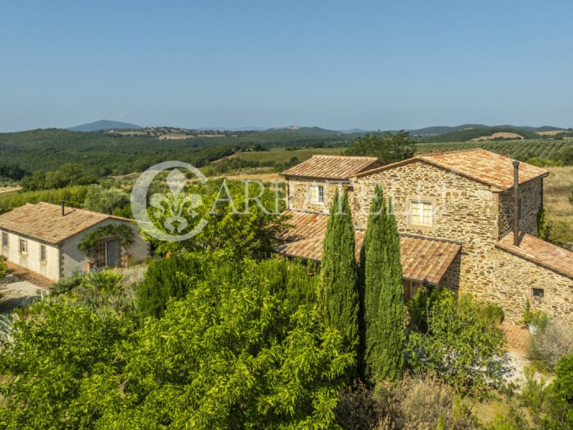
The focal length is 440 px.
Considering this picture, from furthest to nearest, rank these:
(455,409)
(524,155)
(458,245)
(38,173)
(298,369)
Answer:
(524,155) > (38,173) > (458,245) > (455,409) > (298,369)

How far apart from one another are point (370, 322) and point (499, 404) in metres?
3.52

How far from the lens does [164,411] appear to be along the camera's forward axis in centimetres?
565

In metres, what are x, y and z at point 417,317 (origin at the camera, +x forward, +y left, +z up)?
(14.59, -4.34, -3.41)

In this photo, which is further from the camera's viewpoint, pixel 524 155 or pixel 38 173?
pixel 524 155

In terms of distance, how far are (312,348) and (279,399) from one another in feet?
2.70

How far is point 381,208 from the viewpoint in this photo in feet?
34.8

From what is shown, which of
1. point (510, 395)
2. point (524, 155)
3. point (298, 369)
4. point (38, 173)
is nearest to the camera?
point (298, 369)

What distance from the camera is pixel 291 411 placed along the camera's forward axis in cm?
587

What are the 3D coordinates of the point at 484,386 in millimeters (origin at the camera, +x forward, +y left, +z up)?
(10746, -4856, -4190)

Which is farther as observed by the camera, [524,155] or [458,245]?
[524,155]

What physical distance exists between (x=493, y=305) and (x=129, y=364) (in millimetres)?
12707

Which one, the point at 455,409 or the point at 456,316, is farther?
the point at 456,316

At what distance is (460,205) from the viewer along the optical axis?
611 inches

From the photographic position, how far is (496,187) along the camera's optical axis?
14.6 metres

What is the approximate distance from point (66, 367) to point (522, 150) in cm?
8183

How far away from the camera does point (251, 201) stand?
669 inches

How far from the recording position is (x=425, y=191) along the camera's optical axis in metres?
16.3

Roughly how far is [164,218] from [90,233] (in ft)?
25.6

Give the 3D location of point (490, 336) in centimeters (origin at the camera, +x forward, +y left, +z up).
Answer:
(1117, -519, -310)

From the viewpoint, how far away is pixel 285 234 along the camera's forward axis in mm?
19923

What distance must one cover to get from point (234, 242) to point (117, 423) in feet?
37.4

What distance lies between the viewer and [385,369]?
10278 mm
